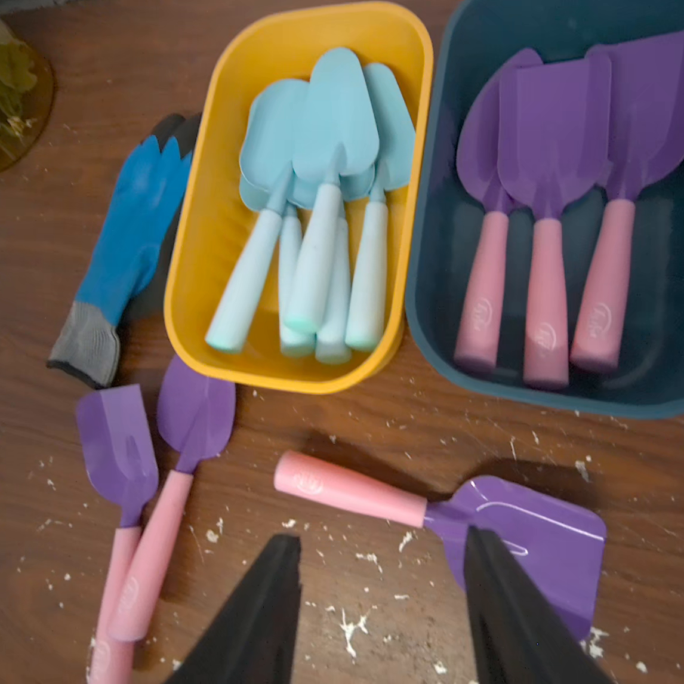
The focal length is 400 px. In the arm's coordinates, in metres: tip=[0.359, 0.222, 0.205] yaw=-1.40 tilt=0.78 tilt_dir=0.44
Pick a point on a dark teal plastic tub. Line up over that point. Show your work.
Dark teal plastic tub: at (554, 11)
Going straight down, the gripper lands at: (441, 492)
Error right in the picture: about 0.090 m
Error up in the picture: about 0.277 m
Picture right, in the arm's axes = (cos(yaw), sin(yaw)) = (cos(-1.40), sin(-1.40)) = (0.170, -0.985)
Picture up, in the arm's axes = (-sin(yaw), cos(yaw)) = (0.985, 0.170)
Move = error right * picture right + error up * picture up = 0.090 * (0.170, -0.985) + 0.277 * (0.985, 0.170) = (0.288, -0.042) m
Goal = tip + move = (0.359, 0.222) + (0.288, -0.042) = (0.647, 0.180) m
Length of the move = sqrt(0.288^2 + (-0.042)^2) = 0.291 m
Already lined up (within 0.02 m)? 0.291 >= 0.02, so no
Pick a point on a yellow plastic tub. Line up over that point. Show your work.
Yellow plastic tub: at (276, 51)
Going straight down, the gripper lands at: (441, 492)
Error right in the picture: about -0.103 m
Error up in the picture: about 0.294 m
Picture right, in the arm's axes = (cos(yaw), sin(yaw)) = (cos(-1.40), sin(-1.40)) = (0.170, -0.985)
Picture up, in the arm's axes = (-sin(yaw), cos(yaw)) = (0.985, 0.170)
Move = error right * picture right + error up * picture up = -0.103 * (0.170, -0.985) + 0.294 * (0.985, 0.170) = (0.272, 0.151) m
Goal = tip + move = (0.359, 0.222) + (0.272, 0.151) = (0.631, 0.373) m
Length of the move = sqrt(0.272^2 + 0.151^2) = 0.311 m
Already lined up (within 0.02 m)? 0.311 >= 0.02, so no
